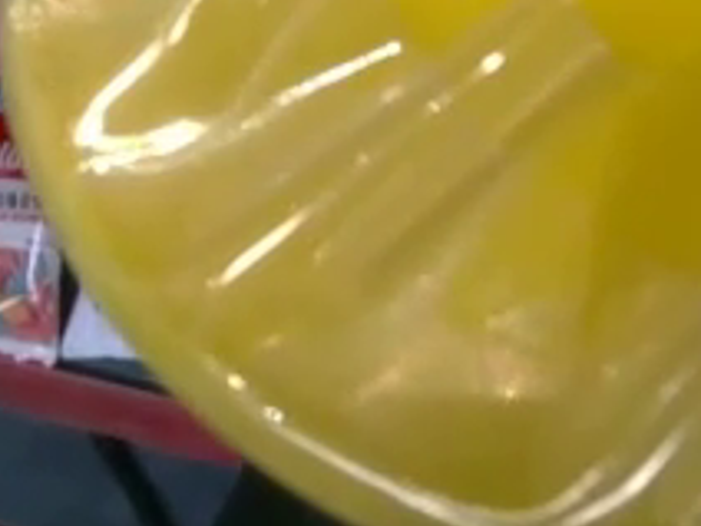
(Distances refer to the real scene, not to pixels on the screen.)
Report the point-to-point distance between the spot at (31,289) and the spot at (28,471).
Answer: roughly 458 mm
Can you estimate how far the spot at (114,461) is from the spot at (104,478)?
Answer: I get 18 mm.
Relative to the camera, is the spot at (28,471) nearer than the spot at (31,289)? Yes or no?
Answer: no
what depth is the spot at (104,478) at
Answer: Depth: 1169 mm.
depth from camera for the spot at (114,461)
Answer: Its depth is about 1173 mm.
